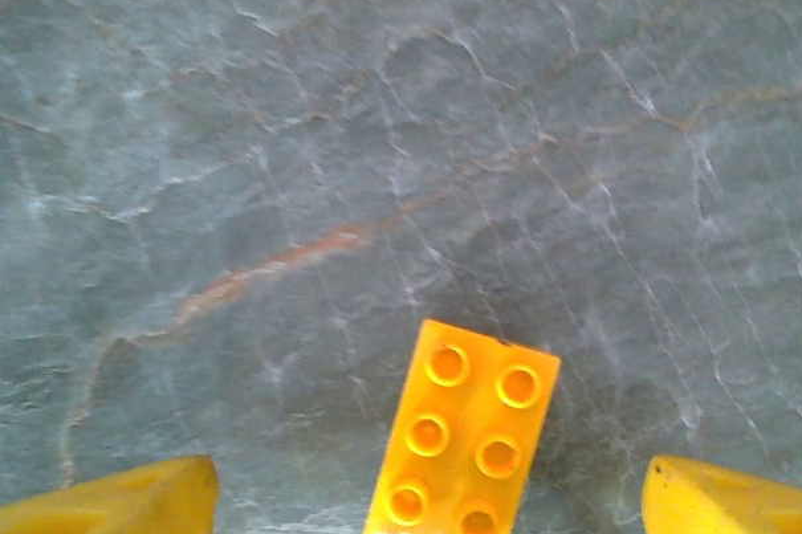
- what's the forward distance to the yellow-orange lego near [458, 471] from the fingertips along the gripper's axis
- Around 1.6 centimeters
